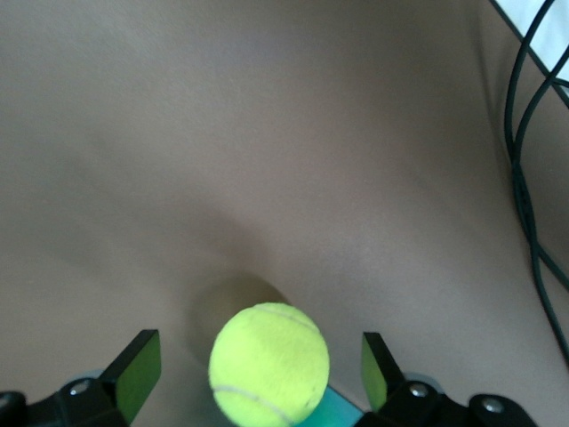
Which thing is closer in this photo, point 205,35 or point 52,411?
point 52,411

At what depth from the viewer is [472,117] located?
240 millimetres

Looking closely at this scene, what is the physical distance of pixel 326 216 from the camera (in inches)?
9.06

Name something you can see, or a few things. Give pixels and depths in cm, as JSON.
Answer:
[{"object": "tennis ball", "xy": [269, 363], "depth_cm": 16.0}]

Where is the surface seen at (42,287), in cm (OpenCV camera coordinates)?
(-14.8, 4.4, 20.6)

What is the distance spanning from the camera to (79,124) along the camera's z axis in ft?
0.654

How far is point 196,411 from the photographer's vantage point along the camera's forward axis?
0.231 metres

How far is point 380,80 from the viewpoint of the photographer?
22.6 cm

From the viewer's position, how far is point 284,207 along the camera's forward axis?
22.5 centimetres

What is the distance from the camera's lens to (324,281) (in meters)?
0.235

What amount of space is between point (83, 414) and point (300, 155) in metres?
0.172

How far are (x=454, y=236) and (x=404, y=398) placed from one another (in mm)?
174

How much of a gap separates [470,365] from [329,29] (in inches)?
10.36

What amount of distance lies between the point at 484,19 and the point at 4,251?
340mm

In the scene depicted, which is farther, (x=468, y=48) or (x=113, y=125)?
(x=468, y=48)

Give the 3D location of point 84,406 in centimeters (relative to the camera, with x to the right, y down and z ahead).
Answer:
(-5.8, 5.5, 9.8)

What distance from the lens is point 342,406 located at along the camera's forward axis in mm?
250

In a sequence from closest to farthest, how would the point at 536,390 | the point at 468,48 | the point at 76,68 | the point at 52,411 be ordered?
the point at 52,411 → the point at 76,68 → the point at 468,48 → the point at 536,390
